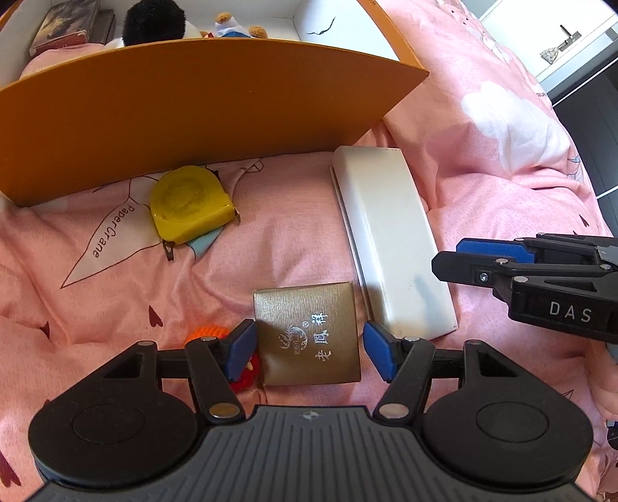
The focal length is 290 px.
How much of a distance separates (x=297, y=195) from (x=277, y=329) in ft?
0.347

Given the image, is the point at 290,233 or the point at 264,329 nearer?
the point at 264,329

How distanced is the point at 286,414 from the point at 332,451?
1.5cm

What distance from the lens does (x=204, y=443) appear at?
49mm

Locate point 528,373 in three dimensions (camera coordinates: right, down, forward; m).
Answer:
(0.065, 0.034, 0.062)

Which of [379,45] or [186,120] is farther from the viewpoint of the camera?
[379,45]

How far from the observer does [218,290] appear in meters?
0.175

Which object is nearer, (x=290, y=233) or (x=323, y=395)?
(x=323, y=395)

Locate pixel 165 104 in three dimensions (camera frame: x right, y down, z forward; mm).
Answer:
(-75, -80, 120)

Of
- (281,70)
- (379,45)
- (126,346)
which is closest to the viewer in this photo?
(281,70)

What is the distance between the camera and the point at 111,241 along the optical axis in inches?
6.13

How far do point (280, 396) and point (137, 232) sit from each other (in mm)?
140

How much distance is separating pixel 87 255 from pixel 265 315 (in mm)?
123

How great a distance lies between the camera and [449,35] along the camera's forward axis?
0.259 m

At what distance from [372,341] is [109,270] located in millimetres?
161

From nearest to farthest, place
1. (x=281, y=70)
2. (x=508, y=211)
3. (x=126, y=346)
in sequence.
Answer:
(x=281, y=70), (x=126, y=346), (x=508, y=211)

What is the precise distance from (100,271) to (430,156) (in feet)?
0.924

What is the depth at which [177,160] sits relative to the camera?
0.582 feet

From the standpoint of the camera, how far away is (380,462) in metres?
0.045

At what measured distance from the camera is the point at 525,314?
0.100m

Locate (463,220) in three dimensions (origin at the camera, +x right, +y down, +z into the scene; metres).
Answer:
(0.131, -0.033, 0.221)

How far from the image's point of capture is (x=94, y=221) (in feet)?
0.502

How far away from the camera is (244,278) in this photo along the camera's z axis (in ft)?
0.594
